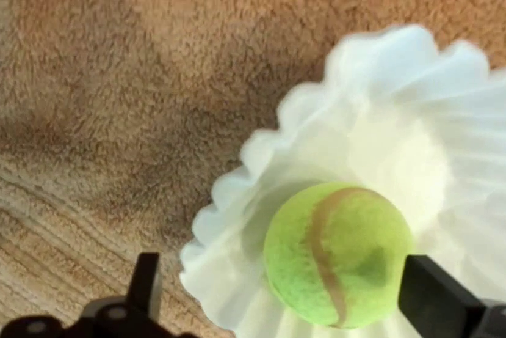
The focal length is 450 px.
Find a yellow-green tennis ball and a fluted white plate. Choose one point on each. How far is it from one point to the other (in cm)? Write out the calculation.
Yellow-green tennis ball: pixel (337, 257), depth ~ 17.3 cm
Fluted white plate: pixel (502, 171), depth ~ 17.8 cm
Difference in the image plane ~ 7.5 cm
Depth difference = 17.8 - 17.3 = 0.5 cm
Total distance = sqrt(difference in the image plane**2 + depth difference**2) = sqrt(7.5**2 + 0.5**2) = 7.5 cm
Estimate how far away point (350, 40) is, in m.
0.142
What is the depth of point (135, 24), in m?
0.192
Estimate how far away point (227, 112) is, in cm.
20.5
